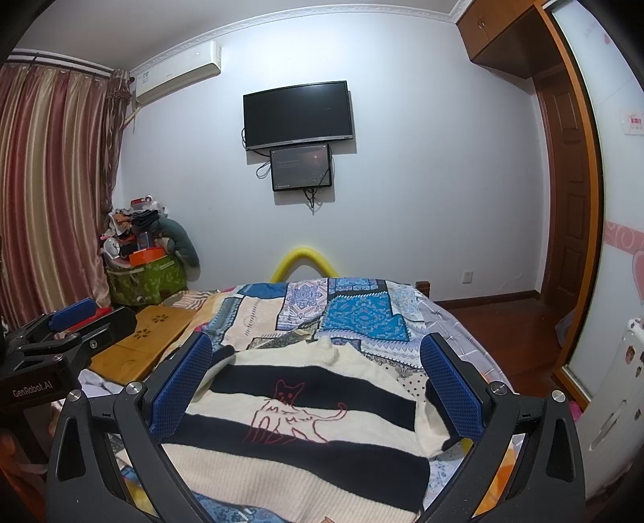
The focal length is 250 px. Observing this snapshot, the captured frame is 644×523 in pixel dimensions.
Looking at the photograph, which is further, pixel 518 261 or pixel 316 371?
pixel 518 261

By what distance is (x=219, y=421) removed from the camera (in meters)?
0.310

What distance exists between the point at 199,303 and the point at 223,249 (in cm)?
74.4

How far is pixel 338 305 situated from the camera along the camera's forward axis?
2.842 feet

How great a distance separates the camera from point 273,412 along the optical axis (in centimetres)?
34.6

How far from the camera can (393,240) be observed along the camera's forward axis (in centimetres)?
169.1

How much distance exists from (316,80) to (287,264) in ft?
4.510

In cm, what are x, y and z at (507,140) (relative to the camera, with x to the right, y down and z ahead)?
(156.0, -102.6, 135.2)

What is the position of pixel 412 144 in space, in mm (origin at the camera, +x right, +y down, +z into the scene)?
(678, -854, 1480)

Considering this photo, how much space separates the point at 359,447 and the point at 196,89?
2.312 metres

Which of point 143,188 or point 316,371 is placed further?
point 143,188

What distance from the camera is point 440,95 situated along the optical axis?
1.331 meters

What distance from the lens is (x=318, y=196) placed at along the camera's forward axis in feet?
5.414

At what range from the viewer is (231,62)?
1383mm

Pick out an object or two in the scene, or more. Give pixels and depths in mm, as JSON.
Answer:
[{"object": "cream-and-navy striped sweater", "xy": [305, 439], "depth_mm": 285}]

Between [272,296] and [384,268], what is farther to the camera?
[384,268]

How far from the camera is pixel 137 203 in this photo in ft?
5.011

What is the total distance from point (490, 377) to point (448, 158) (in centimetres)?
154.9
